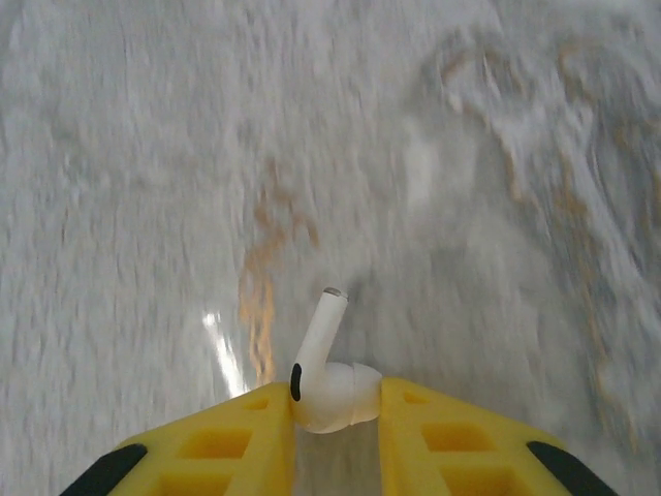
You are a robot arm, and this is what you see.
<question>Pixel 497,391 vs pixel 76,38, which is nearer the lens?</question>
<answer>The closer one is pixel 497,391.</answer>
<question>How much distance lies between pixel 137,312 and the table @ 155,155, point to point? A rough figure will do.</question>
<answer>Around 2 inches, point to point.</answer>
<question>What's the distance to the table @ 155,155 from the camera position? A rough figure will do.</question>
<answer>It's roughly 5 inches from the lens.</answer>
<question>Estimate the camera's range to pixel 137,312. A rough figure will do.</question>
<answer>Roughly 4 inches.</answer>
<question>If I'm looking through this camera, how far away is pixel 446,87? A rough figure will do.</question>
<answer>Estimated at 4 inches.</answer>
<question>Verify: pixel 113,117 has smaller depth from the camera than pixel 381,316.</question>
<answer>No</answer>
